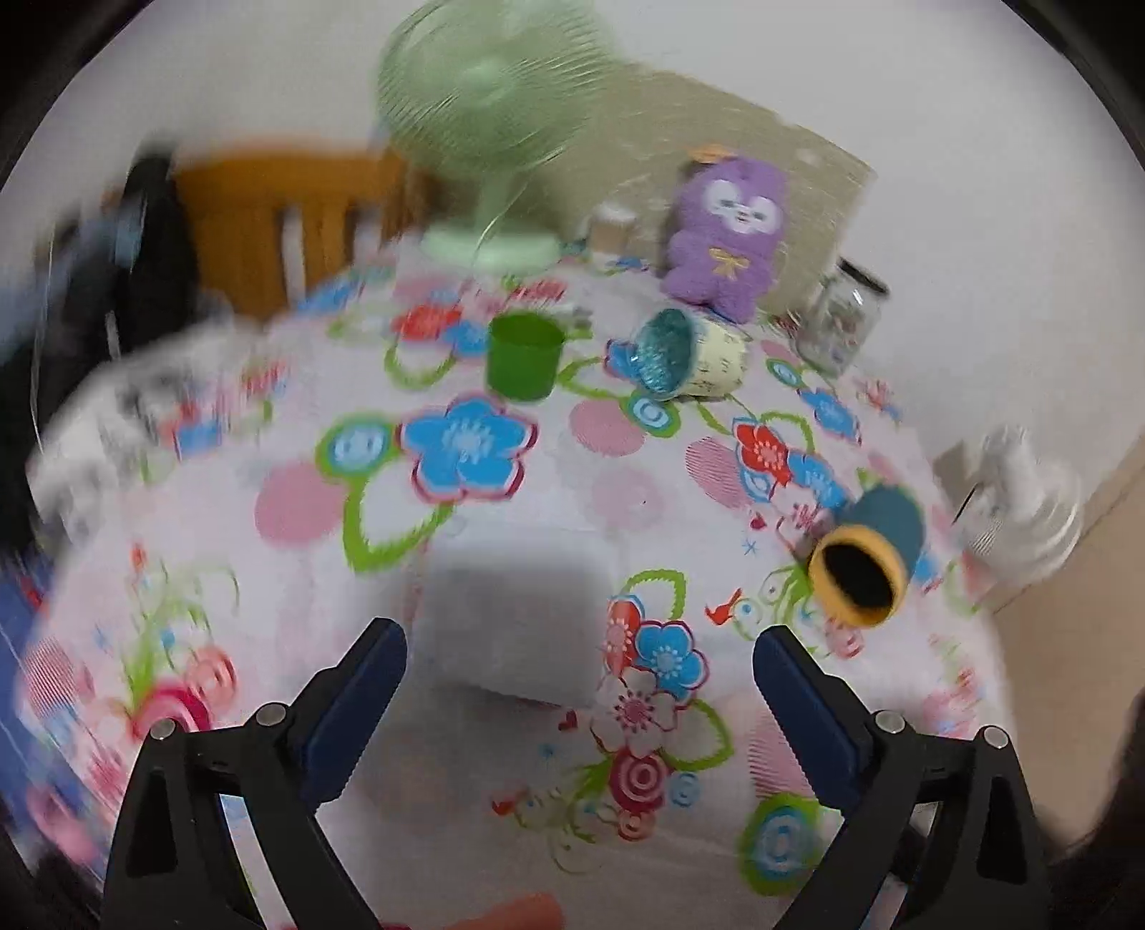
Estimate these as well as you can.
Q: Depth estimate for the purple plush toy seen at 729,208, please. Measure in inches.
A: 16.0 in
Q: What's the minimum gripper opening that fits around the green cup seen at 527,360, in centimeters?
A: 4.7 cm
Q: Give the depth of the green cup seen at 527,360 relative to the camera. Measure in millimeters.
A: 270 mm
